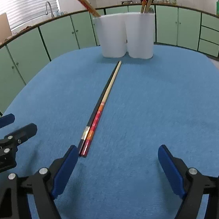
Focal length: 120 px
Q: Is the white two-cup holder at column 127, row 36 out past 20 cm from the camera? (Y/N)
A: Y.
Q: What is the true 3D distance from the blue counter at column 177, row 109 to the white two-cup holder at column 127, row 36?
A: 21.3 cm.
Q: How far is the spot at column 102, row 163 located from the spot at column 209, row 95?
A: 21.6 cm.
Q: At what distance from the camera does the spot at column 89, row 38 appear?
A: 169.4 cm.
